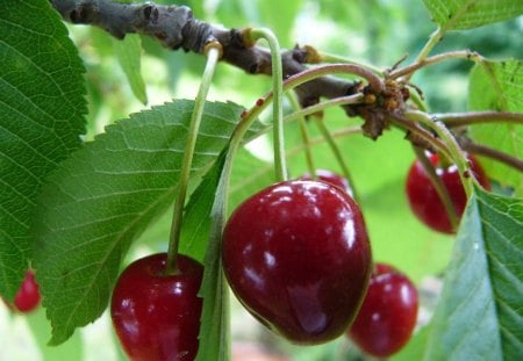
viewer distance to the red cherry at [299, 259]:
15.8 centimeters
viewer distance to the green leaf at [115, 204]:
18.2 centimeters
viewer distance to the long green stem at [188, 158]:
17.3 centimeters
width of the red cherry at [299, 259]:
2.1 centimeters
